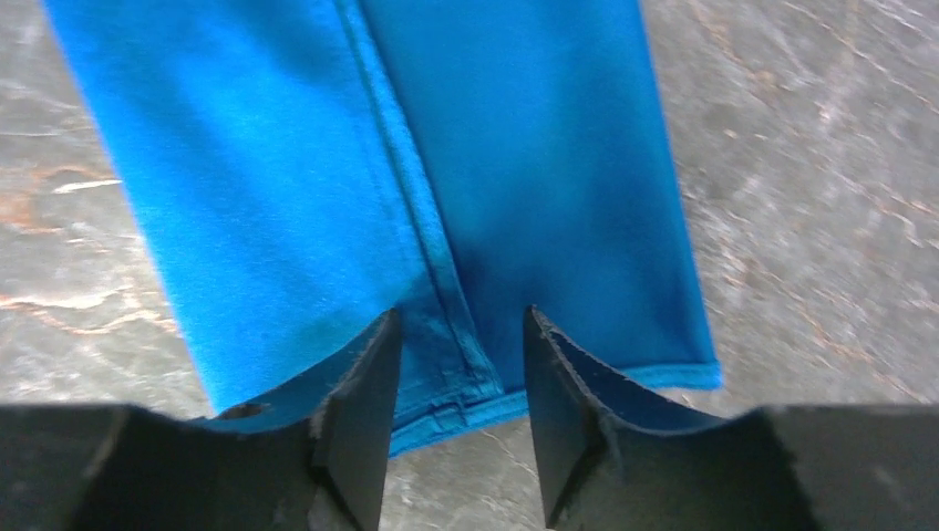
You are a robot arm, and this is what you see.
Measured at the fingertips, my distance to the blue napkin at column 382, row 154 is 2.2 inches.
